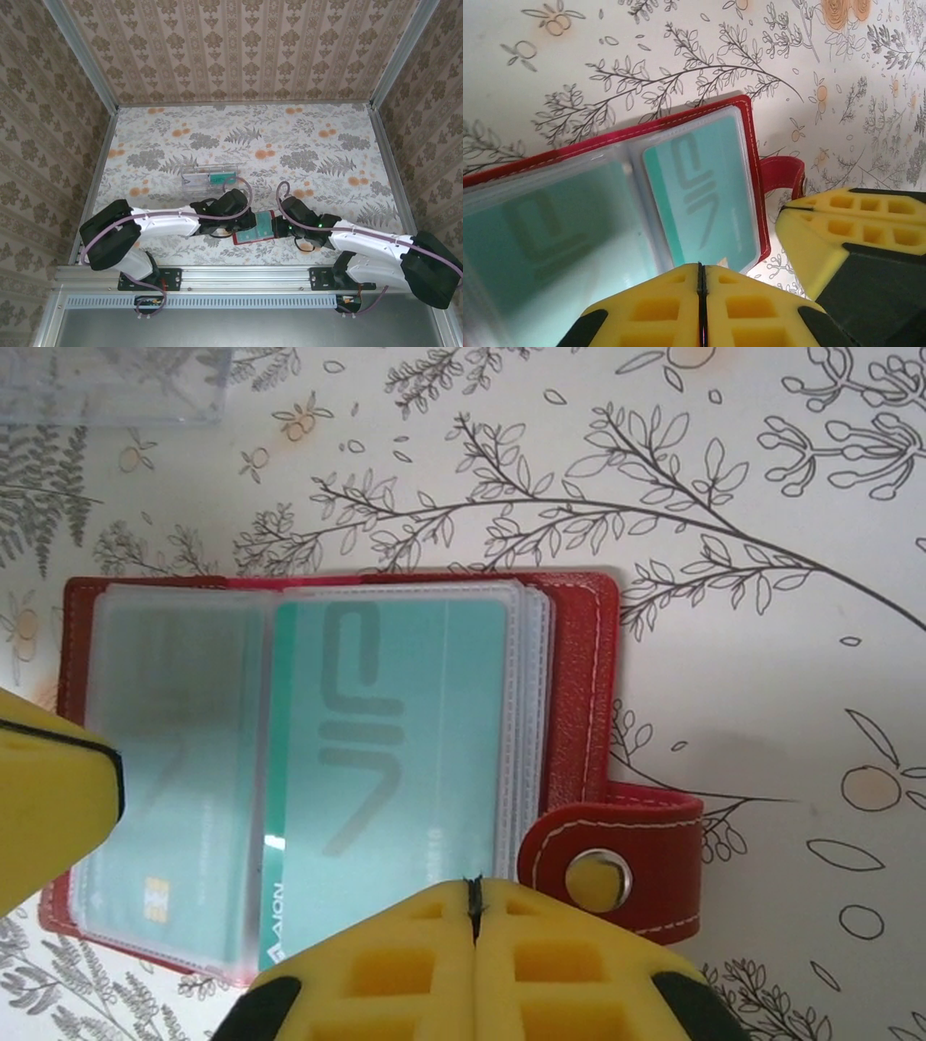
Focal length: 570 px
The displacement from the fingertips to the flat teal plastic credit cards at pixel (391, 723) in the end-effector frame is 0.017 meters left, 0.015 meters up and 0.037 meters forward.
